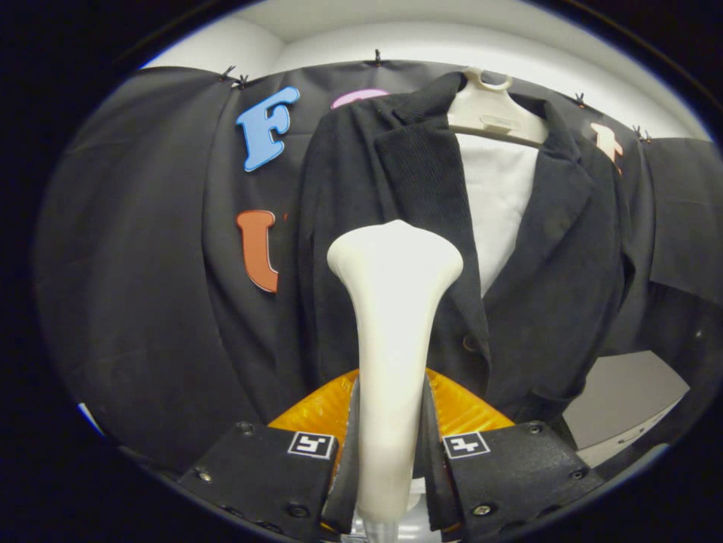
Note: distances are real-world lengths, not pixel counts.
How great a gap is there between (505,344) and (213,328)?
0.905 meters

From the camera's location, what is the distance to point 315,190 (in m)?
0.230

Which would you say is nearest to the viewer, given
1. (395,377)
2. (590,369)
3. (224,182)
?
(395,377)

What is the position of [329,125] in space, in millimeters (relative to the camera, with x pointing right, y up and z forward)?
(-42, 188, 231)

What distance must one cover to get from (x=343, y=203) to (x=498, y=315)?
0.190 m

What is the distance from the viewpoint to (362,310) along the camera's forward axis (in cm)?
12.8

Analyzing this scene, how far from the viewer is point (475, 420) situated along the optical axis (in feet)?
0.248

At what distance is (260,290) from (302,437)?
2.500 ft

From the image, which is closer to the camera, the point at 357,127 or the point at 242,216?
the point at 357,127

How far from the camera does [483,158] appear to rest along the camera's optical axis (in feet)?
0.632

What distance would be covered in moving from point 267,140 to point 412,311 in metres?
0.841

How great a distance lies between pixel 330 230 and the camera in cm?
22.5

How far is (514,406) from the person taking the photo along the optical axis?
0.212 meters

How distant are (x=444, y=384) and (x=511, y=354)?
0.152m

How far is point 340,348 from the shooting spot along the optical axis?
24.5 cm

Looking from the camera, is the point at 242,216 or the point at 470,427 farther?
the point at 242,216

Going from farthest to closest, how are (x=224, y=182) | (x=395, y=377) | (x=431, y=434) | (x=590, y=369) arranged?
(x=224, y=182) → (x=590, y=369) → (x=395, y=377) → (x=431, y=434)

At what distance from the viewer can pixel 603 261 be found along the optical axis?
174 millimetres

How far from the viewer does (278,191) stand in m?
0.695

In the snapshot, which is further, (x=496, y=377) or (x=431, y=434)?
(x=496, y=377)

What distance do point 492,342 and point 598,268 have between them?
6.27 inches

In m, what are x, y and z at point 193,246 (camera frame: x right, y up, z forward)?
(-0.573, 0.103, 0.693)

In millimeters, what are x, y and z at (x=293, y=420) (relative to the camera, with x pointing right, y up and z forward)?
(-31, -71, 83)
